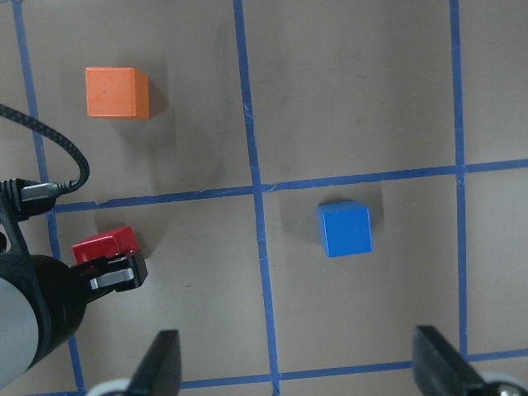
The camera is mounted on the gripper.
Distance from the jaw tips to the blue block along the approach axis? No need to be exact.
245 mm.
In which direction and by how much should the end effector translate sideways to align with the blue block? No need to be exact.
71 mm right.
